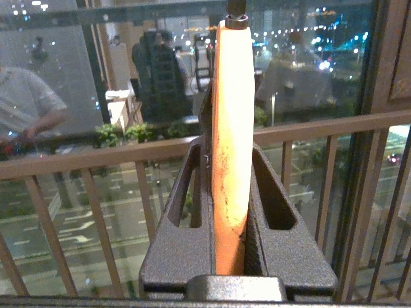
Input: Which is further into the scene, point x=265, y=101 or point x=354, y=285?
Output: Point x=354, y=285.
Input: Find the distance between point x=307, y=127 and point x=280, y=120. A rough figure will do. Don't use digits.
Output: Eight centimetres.
Input: Which object lies further away from the lens, point x=139, y=20 or point x=280, y=120?
Output: Point x=280, y=120.
Input: Work out how far point x=111, y=281 is from the camera's viewpoint. A rough figure will do. Don't use digits.
Output: Seventy-eight centimetres.
Input: Range to point x=145, y=164? A rough figure will do. Don't use digits.
Output: Sixty-eight centimetres.
Input: What is the distance between the camera and point x=307, y=127? A rough figure will do. Don't use digits.
Output: Seventy-one centimetres.
